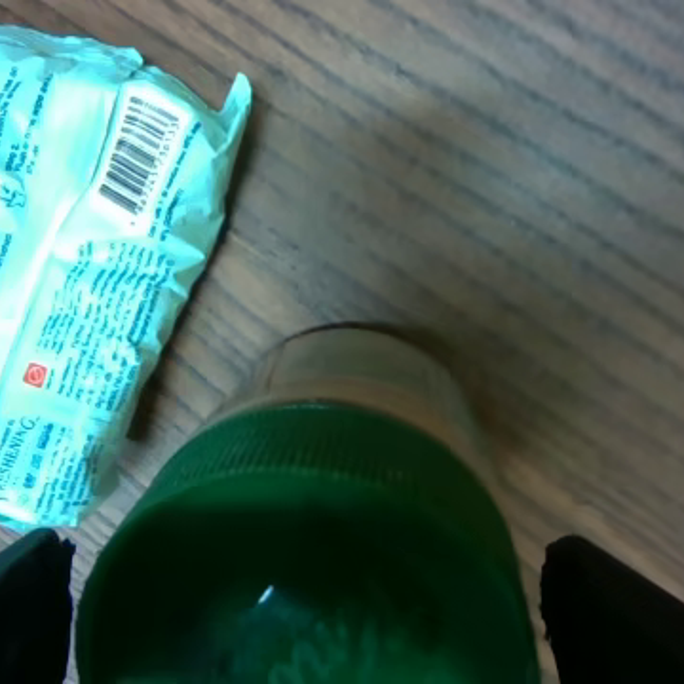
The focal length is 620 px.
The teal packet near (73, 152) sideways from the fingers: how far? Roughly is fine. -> Best guess: 6 centimetres left.
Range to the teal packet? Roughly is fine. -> It's 14 centimetres away.
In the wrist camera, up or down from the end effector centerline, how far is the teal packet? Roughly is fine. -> Offset is 5 centimetres up.
